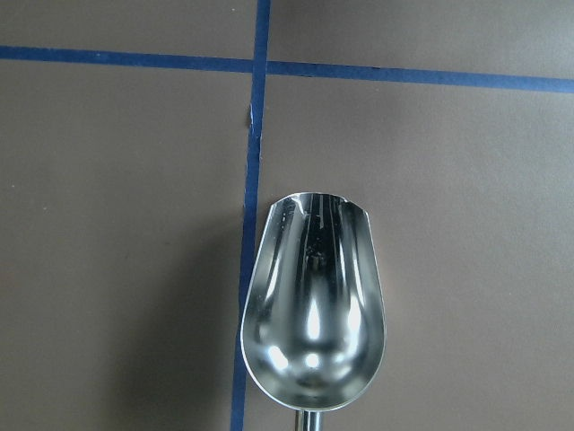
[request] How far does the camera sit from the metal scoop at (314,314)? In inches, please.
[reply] 11.7in.
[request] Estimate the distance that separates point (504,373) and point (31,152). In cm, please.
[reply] 40.1cm.
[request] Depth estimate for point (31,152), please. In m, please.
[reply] 0.316m.
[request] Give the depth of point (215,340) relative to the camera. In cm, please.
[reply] 32.0cm.
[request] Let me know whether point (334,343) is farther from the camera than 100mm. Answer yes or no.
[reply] Yes.
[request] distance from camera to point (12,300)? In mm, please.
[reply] 319mm.
